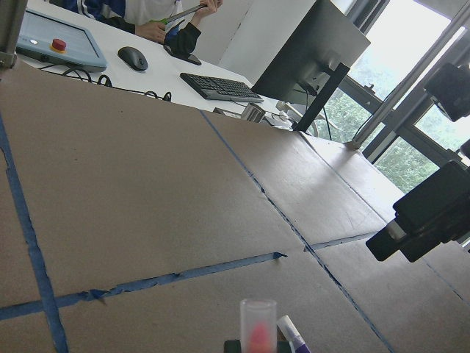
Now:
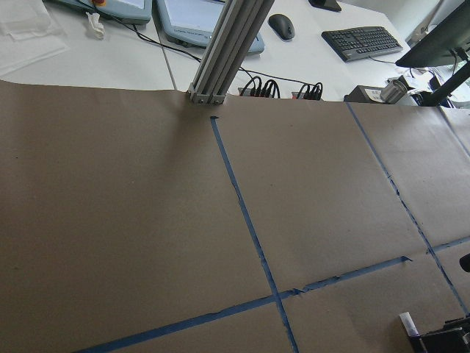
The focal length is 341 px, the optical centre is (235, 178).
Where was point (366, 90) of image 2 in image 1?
[225, 112]
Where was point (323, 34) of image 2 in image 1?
[181, 74]
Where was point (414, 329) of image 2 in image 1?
[299, 338]
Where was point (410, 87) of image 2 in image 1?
[273, 125]
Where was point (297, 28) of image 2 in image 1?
[152, 65]
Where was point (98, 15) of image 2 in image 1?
out of view
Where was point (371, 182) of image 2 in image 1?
[229, 176]
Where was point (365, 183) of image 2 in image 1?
[221, 176]
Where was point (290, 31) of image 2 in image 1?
[142, 63]
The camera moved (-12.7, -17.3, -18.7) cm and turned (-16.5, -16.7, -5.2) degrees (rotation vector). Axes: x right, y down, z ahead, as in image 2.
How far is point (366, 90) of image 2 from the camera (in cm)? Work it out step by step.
Match in image 1: (225, 112)
Lens distortion: small
Without the rotation = (225, 112) rotated by (16.5, 16.7, 5.2) degrees = (344, -1)
Parallax in y = -1 − 90 = -91 px
Pixels from centre = -1 − 178 = -179 px
Depth = (focal length × move down − pixels from centre × move ahead) / parallax = (341 × (-17.3) − (-179) × (-18.7)) / (-91) = (-5899.3 − 3347.3) / (-91) = -9246.6 / (-91) = 101.6 cm
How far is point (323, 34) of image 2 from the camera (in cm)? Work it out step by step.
Match in image 1: (181, 74)
Lens distortion: small
Without the rotation = (181, 74) rotated by (16.5, 16.7, 5.2) degrees = (297, -48)
Parallax in y = -48 − 34 = -82 px
Pixels from centre = -48 − 178 = -226 px
Depth = (focal length × move down − pixels from centre × move ahead) / parallax = (341 × (-17.3) − (-226) × (-18.7)) / (-82) = (-5899.3 − 4226.2) / (-82) = -10125.5 / (-82) = 123.5 cm
